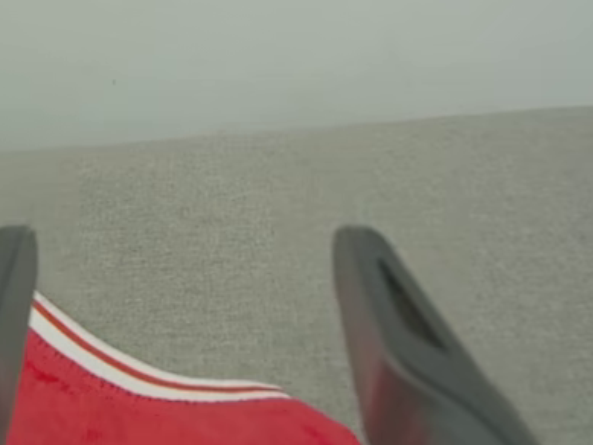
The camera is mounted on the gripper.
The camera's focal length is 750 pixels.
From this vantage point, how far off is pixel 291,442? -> ~242 millimetres
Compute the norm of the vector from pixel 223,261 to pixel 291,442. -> ~117 millimetres
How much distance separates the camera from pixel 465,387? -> ~83 millimetres
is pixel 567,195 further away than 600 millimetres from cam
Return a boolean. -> false
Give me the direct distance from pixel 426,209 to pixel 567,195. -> ~72 millimetres
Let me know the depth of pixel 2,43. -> ~584 millimetres
